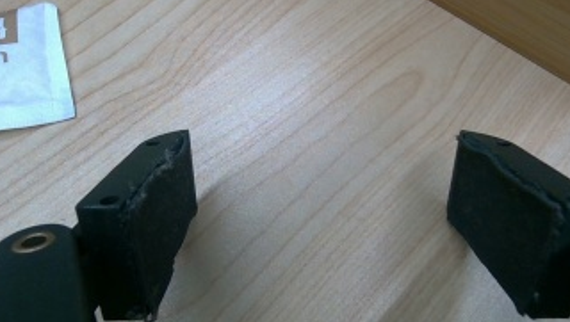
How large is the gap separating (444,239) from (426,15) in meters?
0.08

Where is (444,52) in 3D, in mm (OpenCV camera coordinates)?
(53, -36, 126)

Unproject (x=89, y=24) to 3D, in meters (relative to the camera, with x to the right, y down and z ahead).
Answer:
(-0.066, -0.047, 0.133)

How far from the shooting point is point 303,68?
124 mm

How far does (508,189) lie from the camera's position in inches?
2.75

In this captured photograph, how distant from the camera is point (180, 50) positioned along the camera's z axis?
0.13 m

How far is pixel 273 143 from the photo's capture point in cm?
11.2

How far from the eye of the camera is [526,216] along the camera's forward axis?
66mm

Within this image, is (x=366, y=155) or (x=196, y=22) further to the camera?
(x=196, y=22)

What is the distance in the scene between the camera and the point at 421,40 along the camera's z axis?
12.9 cm

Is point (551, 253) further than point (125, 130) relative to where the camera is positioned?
No

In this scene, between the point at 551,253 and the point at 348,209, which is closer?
the point at 551,253

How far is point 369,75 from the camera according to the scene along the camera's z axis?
12.2 centimetres

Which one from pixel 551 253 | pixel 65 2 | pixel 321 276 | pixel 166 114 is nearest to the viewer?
pixel 551 253

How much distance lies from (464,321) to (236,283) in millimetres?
55

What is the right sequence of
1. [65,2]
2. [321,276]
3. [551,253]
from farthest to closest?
1. [65,2]
2. [321,276]
3. [551,253]

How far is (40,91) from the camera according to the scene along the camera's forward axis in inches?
4.59

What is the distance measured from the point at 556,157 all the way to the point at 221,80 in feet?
0.33

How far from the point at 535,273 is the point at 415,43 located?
0.09 m

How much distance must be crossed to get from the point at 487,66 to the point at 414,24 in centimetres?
2.8

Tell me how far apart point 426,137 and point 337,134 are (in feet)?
0.09

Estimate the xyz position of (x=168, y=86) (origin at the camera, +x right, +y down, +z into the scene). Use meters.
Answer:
(-0.036, -0.023, 0.121)

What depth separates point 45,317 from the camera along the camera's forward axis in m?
0.05
